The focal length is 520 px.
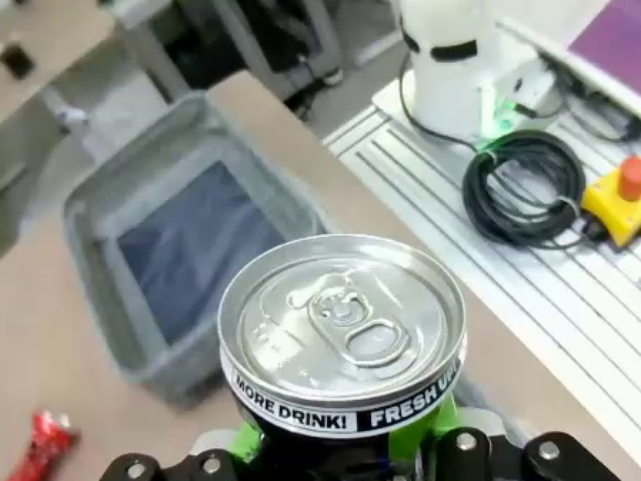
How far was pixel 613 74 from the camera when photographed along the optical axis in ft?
2.094

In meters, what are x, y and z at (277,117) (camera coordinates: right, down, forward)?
(-0.056, -0.161, 0.665)

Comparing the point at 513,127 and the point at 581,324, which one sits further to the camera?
the point at 513,127

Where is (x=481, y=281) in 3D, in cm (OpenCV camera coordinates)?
(19.3, 4.9, 59.8)

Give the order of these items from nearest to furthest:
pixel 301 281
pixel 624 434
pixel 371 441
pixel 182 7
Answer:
pixel 371 441, pixel 301 281, pixel 624 434, pixel 182 7

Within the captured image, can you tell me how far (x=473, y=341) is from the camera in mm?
423

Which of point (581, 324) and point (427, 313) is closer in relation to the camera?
point (427, 313)

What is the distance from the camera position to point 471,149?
0.699 metres

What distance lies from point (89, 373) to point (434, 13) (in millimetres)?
570

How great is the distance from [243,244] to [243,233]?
1.5 cm

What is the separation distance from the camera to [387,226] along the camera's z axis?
51.6cm

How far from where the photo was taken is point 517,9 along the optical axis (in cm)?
75.6

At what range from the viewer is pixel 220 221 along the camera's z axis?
579 mm

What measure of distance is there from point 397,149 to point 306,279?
647 millimetres

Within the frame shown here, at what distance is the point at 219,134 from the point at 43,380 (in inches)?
14.69

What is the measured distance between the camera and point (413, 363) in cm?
10.5

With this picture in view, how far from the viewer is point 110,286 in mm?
542

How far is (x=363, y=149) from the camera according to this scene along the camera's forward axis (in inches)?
30.32

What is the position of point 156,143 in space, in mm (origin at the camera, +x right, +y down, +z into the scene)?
(-208, -124, 629)

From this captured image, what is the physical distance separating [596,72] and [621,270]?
304 mm

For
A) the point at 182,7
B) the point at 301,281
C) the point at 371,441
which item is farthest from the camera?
the point at 182,7

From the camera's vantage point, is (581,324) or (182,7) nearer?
(581,324)

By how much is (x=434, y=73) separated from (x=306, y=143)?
198 millimetres
